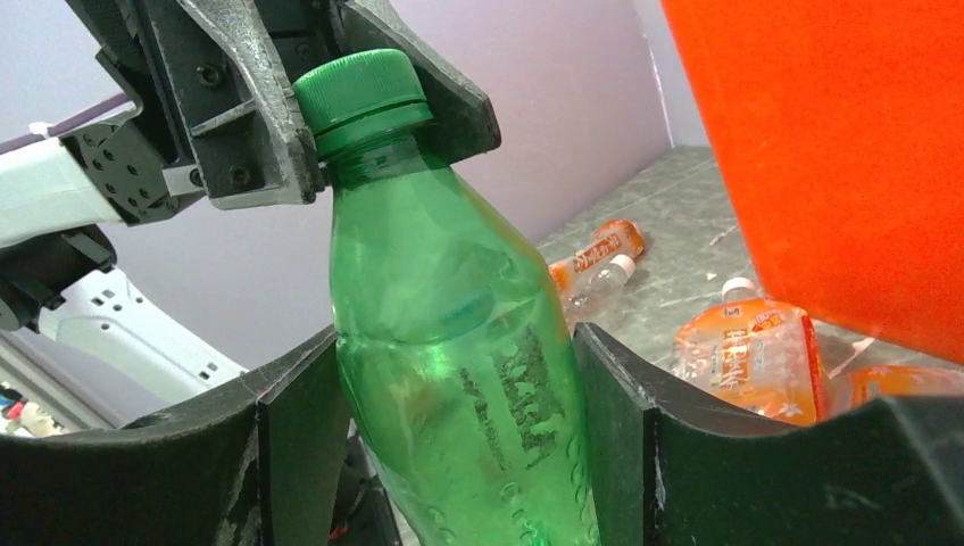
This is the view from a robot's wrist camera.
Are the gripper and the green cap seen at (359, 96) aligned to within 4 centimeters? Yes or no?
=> No.
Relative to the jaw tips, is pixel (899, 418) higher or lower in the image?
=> Lower.
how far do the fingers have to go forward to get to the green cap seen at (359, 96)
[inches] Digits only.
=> 0.5
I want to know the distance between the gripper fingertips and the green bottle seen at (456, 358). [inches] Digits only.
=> 1.8
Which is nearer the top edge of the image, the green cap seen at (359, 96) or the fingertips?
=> The green cap seen at (359, 96).
